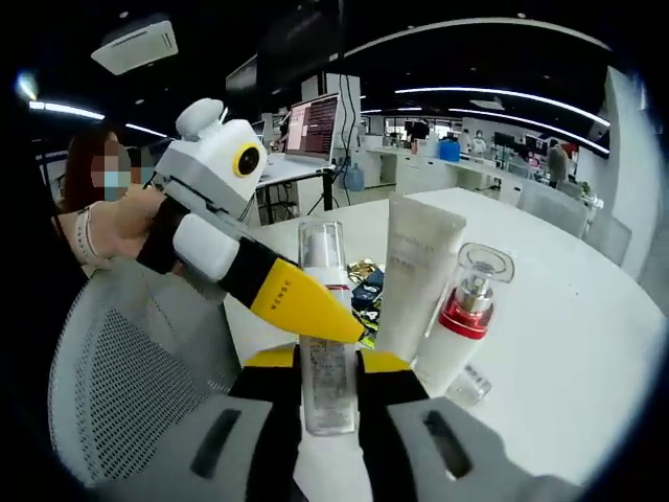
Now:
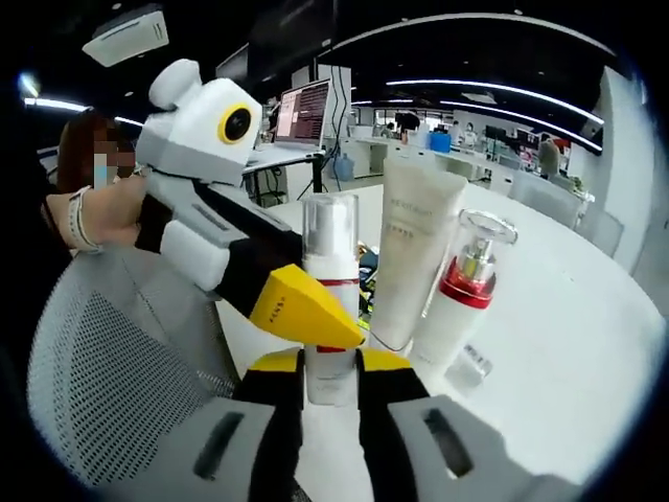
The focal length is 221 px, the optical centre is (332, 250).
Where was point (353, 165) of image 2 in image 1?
[364, 175]
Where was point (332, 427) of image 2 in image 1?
[336, 439]
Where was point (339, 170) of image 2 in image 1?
[349, 181]
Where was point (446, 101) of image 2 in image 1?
[455, 109]
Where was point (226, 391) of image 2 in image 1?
hidden
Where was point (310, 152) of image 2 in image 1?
[320, 167]
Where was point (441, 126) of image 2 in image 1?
[450, 133]
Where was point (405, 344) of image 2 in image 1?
hidden
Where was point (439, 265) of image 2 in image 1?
[440, 294]
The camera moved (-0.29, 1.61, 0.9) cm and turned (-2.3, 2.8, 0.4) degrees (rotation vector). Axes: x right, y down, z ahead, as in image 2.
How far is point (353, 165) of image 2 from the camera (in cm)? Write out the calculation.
Match in image 1: (364, 175)
Lens distortion: small
Without the rotation = (364, 175) rotated by (2.3, -2.8, -0.4) degrees = (353, 165)
Shift in x = 353 − 353 = 0 px, too small to triangulate
Estimated depth ≈ 346.0 cm
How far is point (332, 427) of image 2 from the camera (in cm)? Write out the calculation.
Match in image 1: (336, 439)
Lens distortion: too large to triangulate
Estimated depth ≈ 14.4 cm
